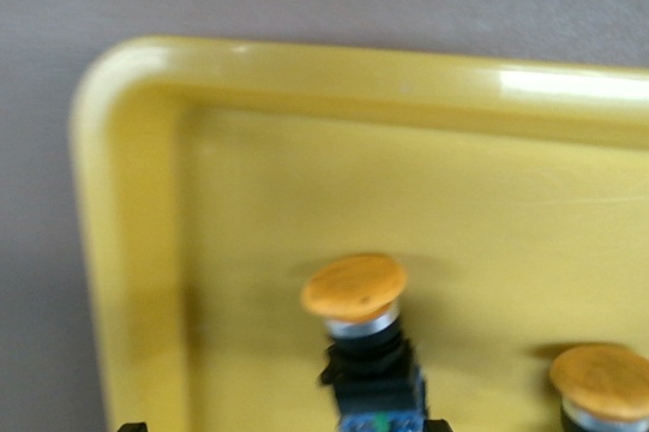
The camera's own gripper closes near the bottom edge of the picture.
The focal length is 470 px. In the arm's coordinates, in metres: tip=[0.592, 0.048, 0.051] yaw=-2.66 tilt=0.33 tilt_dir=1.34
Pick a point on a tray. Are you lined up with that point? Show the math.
Tray: pixel (528, 189)
Going straight down, the gripper lands at: (317, 348)
Gap right in the image ≈ 0.080 m
Gap up in the image ≈ 0.078 m
Image right, in the arm's axes = (cos(yaw), sin(yaw)) = (cos(-2.66), sin(-2.66)) = (-0.886, -0.463)
Image up, in the arm's axes = (-sin(yaw), cos(yaw)) = (0.463, -0.886)
Move = gap right × image right + gap up × image up = 0.080 × (-0.886, -0.463) + 0.078 × (0.463, -0.886) = (-0.035, -0.106) m
Target = tip + move = (0.592, 0.048) + (-0.035, -0.106) = (0.557, -0.058) m
Distance to move = √((-0.035)² + (-0.106)²) = 0.112 m
Lined up (within 0.02 m)? 0.112 ≥ 0.02, so no
